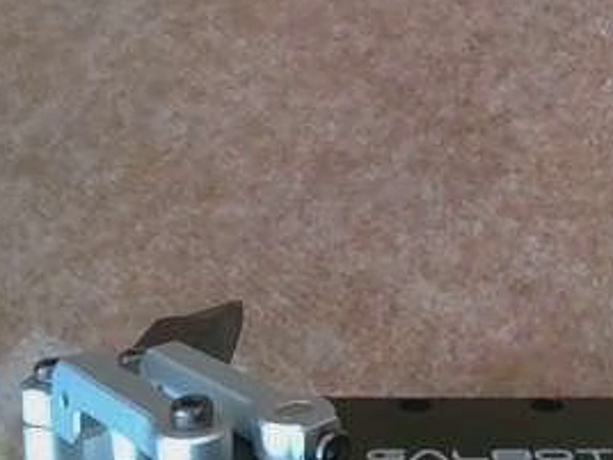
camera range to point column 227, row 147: 12.8 in
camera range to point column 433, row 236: 11.4 in
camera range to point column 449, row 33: 12.8 in
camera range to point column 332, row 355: 11.0 in
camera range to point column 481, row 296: 10.8 in
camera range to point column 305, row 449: 5.1 in
